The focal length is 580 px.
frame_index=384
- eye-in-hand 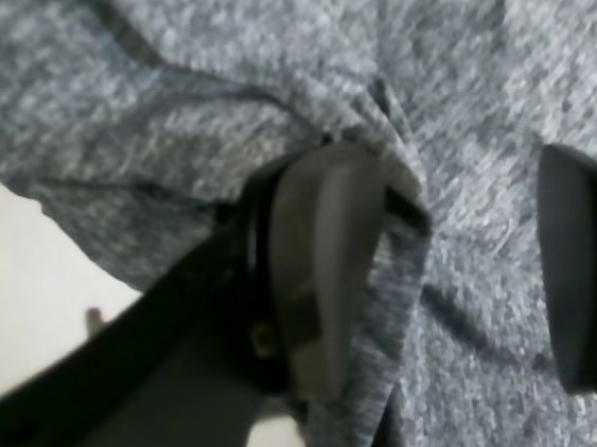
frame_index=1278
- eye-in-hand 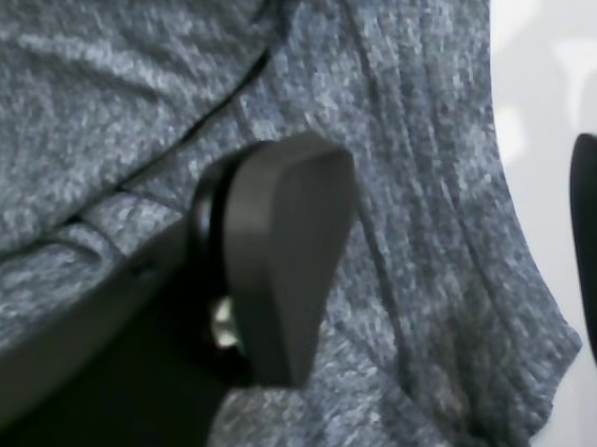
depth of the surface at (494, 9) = 15 centimetres
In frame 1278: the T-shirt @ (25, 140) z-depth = 19 centimetres
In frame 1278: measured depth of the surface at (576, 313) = 16 centimetres
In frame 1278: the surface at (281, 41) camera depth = 17 centimetres
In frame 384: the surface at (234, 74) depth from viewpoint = 14 centimetres
